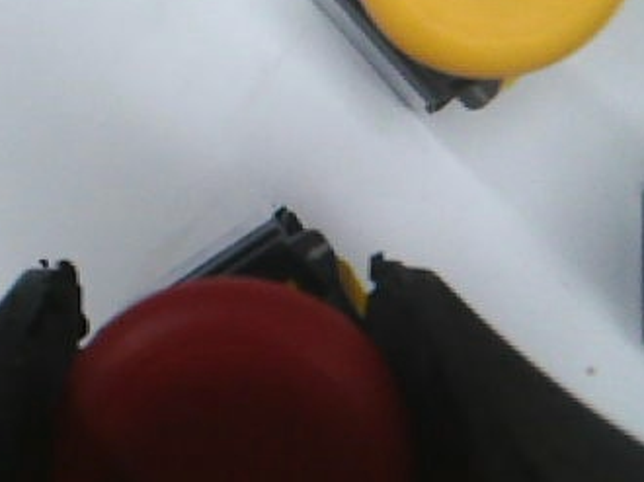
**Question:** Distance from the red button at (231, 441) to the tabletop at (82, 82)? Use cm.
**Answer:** 12.6 cm

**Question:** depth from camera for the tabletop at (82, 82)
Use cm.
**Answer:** 20.2 cm

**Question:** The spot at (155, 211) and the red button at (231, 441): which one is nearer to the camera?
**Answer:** The red button at (231, 441)

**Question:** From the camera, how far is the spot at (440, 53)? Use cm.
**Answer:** 13.1 cm

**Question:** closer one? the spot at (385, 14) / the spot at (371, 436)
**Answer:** The spot at (371, 436)

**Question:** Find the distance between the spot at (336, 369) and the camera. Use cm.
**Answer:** 9.7 cm

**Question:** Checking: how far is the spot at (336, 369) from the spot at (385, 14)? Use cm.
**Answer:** 5.5 cm

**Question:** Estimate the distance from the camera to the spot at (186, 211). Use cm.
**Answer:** 20.6 cm

